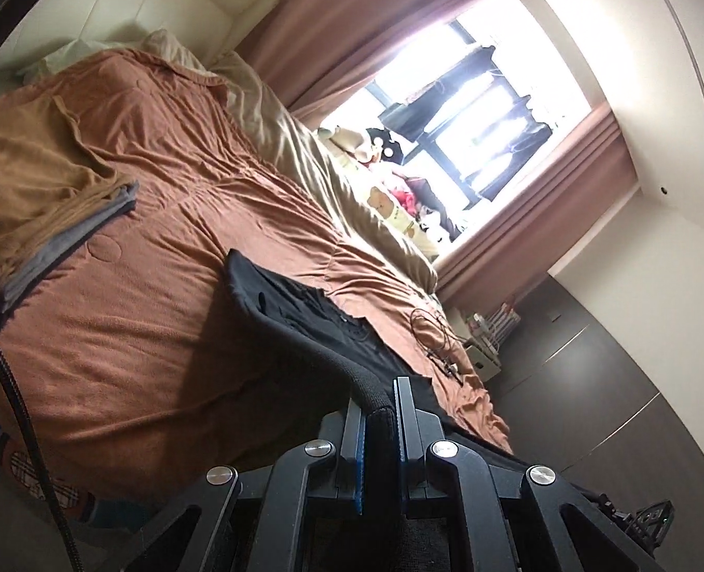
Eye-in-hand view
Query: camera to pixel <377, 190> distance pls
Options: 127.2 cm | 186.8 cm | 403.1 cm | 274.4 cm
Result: 186.8 cm
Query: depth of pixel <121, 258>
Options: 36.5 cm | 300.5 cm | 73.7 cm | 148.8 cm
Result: 36.5 cm
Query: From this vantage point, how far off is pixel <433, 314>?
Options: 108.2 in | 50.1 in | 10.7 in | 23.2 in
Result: 50.1 in
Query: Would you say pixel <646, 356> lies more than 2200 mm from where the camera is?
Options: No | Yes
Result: No
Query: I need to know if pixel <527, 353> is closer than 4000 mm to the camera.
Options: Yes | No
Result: Yes
